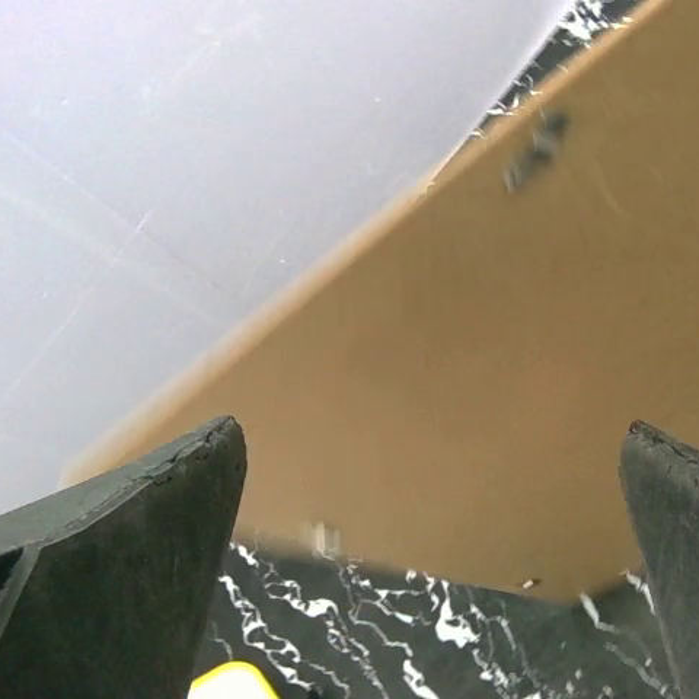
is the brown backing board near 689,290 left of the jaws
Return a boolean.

False

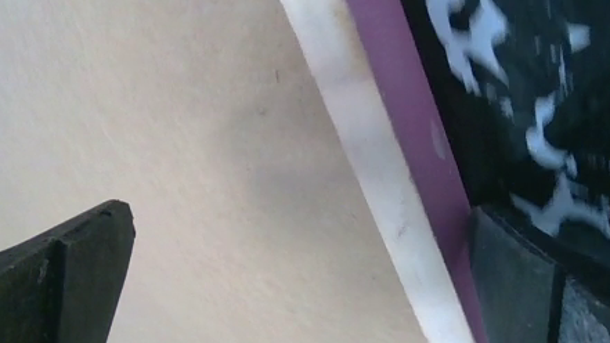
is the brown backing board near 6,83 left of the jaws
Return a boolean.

True

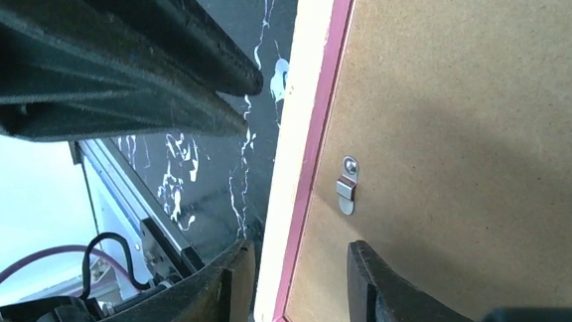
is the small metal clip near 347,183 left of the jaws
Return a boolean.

False

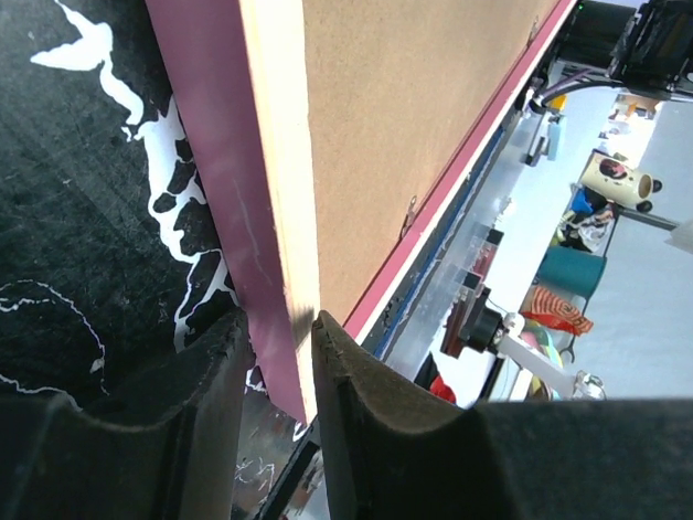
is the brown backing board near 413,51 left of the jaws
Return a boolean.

False

